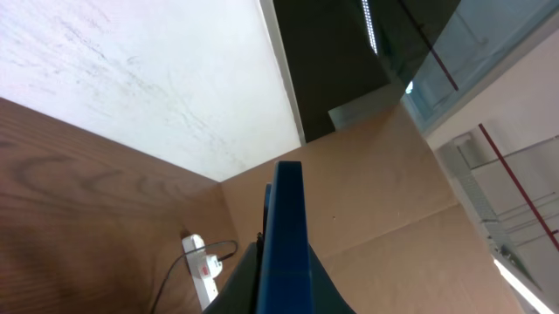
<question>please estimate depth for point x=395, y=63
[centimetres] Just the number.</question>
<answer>89.2</answer>
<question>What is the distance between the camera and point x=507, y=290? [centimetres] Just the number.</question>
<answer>85.6</answer>
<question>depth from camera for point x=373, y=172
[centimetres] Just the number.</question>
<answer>101.4</answer>
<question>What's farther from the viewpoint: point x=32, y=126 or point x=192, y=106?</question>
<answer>point x=192, y=106</answer>
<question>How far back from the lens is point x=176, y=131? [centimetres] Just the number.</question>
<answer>62.8</answer>
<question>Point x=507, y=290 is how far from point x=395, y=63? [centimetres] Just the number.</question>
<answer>77.9</answer>
